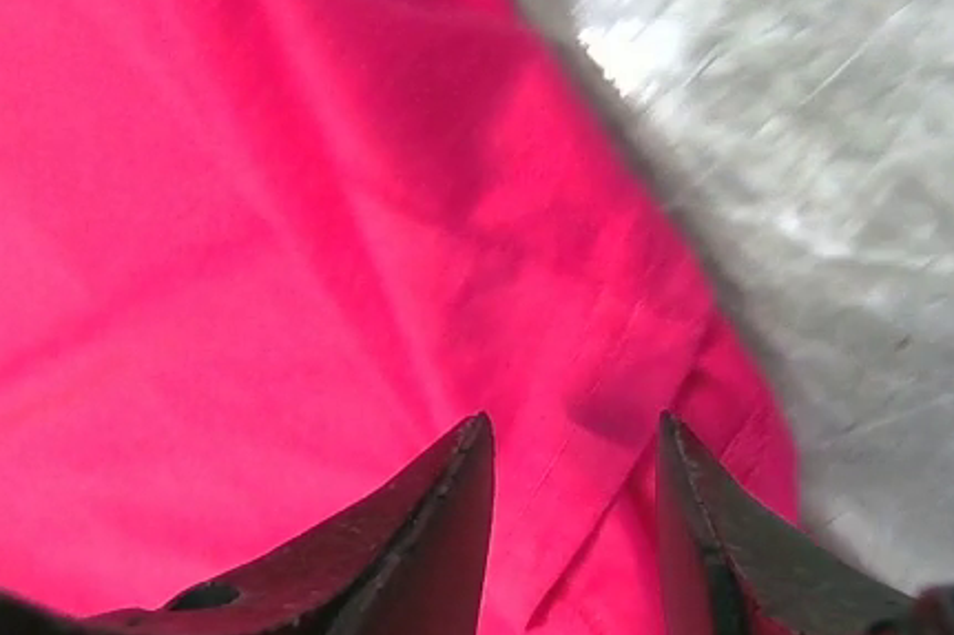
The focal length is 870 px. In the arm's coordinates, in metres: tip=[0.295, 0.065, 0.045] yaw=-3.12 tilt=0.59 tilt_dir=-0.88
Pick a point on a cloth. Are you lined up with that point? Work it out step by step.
Cloth: at (246, 195)
Going straight down, the gripper lands at: (628, 370)
Offset right in the image ≈ -0.084 m
Offset up in the image ≈ 0.029 m
Image right, in the arm's axes = (cos(yaw), sin(yaw)) = (cos(-3.12), sin(-3.12)) = (-1.000, -0.022)
Image up, in the arm's axes = (-sin(yaw), cos(yaw)) = (0.022, -1.000)
Move = offset right × image right + offset up × image up = -0.084 × (-1.000, -0.022) + 0.029 × (0.022, -1.000) = (0.085, -0.027) m
Goal = tip + move = (0.295, 0.065) + (0.085, -0.027) = (0.380, 0.038) m
Distance to move = √(0.085² + (-0.027)²) = 0.089 m
Lined up (within 0.02 m)? 0.089 ≥ 0.02, so no
